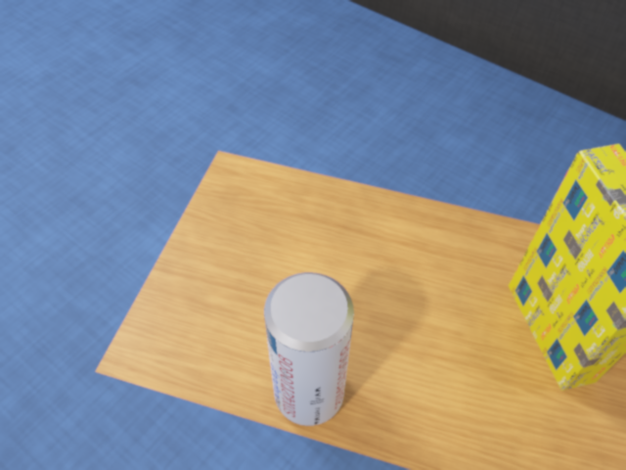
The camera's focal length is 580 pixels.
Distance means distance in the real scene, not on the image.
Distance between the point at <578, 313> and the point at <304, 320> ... 20.4 centimetres
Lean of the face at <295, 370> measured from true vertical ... 0 degrees
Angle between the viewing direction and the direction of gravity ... 37 degrees
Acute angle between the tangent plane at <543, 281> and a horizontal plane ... 90 degrees
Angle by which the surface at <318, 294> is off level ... 0 degrees
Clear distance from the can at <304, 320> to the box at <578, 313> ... 16.3 centimetres
